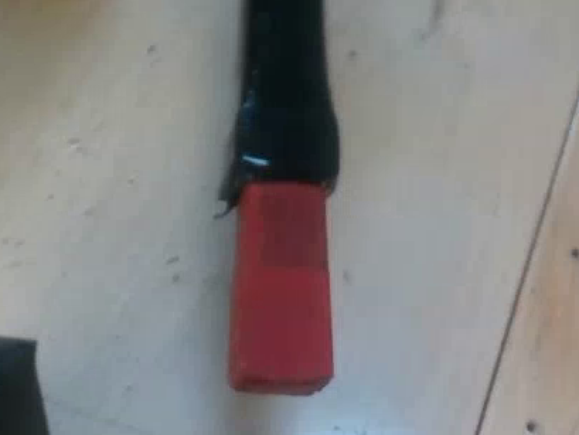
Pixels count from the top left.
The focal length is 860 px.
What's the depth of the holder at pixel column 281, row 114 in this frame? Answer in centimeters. 20.2 cm
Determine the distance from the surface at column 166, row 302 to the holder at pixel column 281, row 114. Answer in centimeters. 13.5 cm
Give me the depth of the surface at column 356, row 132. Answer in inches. 13.8 in
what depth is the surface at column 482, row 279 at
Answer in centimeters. 32.1 cm
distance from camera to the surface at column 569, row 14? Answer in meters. 0.376 m
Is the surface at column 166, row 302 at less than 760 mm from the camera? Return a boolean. true
